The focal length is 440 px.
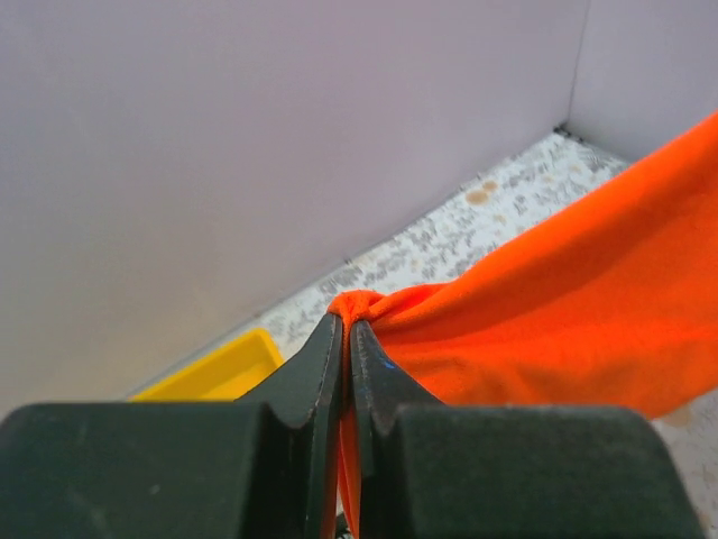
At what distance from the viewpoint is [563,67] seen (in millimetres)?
828

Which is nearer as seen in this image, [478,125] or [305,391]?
[305,391]

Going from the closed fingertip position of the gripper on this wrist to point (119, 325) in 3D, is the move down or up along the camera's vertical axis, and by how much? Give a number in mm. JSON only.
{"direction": "down", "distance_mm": 54}

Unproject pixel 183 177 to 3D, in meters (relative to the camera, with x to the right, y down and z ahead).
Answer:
(-0.208, -0.119, 0.546)

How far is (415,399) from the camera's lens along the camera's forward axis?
3.18 inches

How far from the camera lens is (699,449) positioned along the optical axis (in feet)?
1.60

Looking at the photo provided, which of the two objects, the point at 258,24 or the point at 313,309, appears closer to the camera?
the point at 258,24

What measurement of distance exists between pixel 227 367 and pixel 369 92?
445 mm

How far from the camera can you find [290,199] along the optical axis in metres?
0.66

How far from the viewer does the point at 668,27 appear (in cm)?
68.4

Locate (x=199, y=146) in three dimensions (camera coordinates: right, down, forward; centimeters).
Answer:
(-18.4, -15.5, 53.5)

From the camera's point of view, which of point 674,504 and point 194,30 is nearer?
point 674,504

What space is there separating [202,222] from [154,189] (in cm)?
8.1

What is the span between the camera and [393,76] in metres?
0.63

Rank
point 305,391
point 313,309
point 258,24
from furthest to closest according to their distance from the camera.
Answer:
point 313,309
point 258,24
point 305,391

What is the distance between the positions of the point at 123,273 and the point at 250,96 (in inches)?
11.07

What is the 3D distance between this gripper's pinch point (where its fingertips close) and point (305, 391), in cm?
6.6

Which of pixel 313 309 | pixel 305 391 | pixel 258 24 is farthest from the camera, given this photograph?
pixel 313 309

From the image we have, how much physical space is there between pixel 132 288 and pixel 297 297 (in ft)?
0.84

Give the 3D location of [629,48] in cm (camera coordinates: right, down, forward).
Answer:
(48.0, -38.5, 74.5)

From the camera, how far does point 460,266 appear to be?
0.72 meters

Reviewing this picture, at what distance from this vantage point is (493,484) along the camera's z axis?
0.03 m

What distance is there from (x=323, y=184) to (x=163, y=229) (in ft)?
0.79

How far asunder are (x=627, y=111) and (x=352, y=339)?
0.91 metres

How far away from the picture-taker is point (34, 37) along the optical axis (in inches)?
15.64

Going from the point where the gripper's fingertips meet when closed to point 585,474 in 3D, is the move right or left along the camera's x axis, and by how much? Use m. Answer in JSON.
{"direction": "right", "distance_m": 0.018}

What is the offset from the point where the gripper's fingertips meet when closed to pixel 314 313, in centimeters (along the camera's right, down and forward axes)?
(-5.6, 4.7, 56.2)
